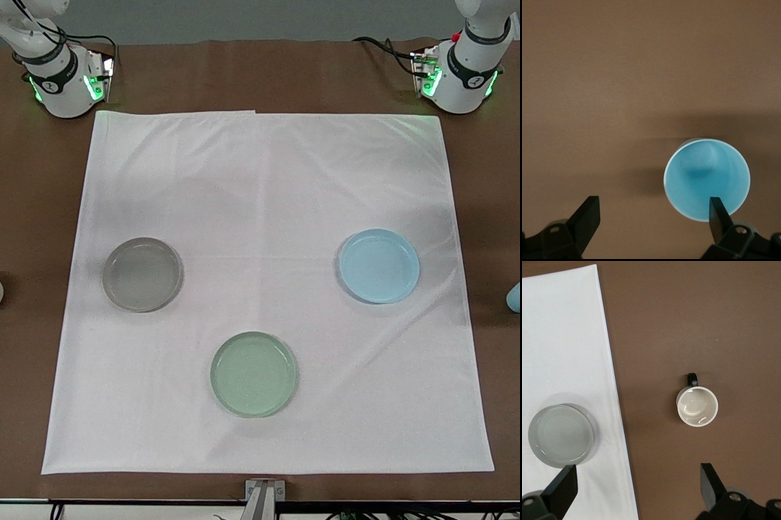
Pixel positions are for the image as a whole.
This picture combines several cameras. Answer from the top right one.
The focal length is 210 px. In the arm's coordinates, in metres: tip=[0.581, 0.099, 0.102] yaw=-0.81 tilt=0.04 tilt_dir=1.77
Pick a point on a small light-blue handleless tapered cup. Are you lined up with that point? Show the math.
Small light-blue handleless tapered cup: at (706, 178)
Spot straight below the gripper: (662, 174)
Gap right in the image ≈ 0.055 m
Gap up in the image ≈ -0.004 m
Image right, in the arm's axes = (cos(yaw), sin(yaw)) = (cos(-0.81), sin(-0.81)) = (0.689, -0.724)
Image up, in the arm's axes = (-sin(yaw), cos(yaw)) = (0.724, 0.689)
Move = gap right · image right + gap up · image up = 0.055 · (0.689, -0.724) + (-0.004) · (0.724, 0.689) = (0.035, -0.043) m
Target = tip + move = (0.581, 0.099) + (0.035, -0.043) = (0.616, 0.056) m
Distance to move = √(0.035² + (-0.043)²) = 0.055 m
Lined up (within 0.02 m)? 0.055 ≥ 0.02, so no
